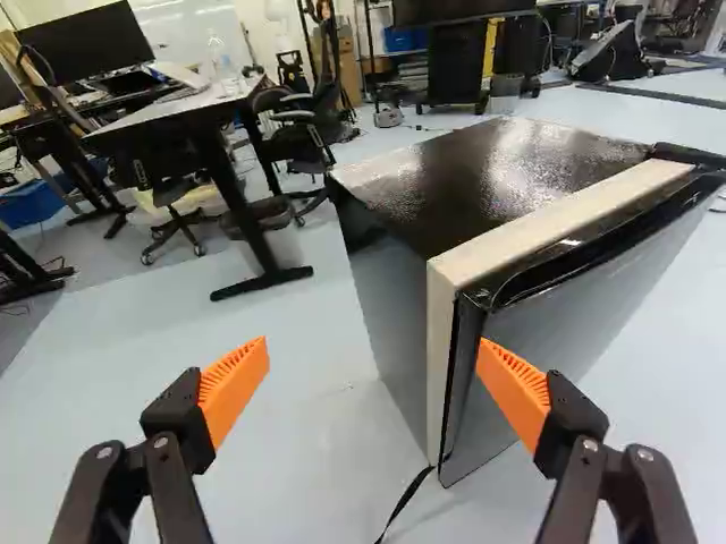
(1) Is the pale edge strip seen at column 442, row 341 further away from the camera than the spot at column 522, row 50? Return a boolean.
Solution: false
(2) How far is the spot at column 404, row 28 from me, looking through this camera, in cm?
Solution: 333.5
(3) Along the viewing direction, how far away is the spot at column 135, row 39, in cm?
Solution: 148.3
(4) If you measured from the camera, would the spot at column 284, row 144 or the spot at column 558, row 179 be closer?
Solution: spot at column 558, row 179
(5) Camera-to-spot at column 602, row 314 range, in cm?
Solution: 42.7
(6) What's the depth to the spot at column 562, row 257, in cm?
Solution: 28.2
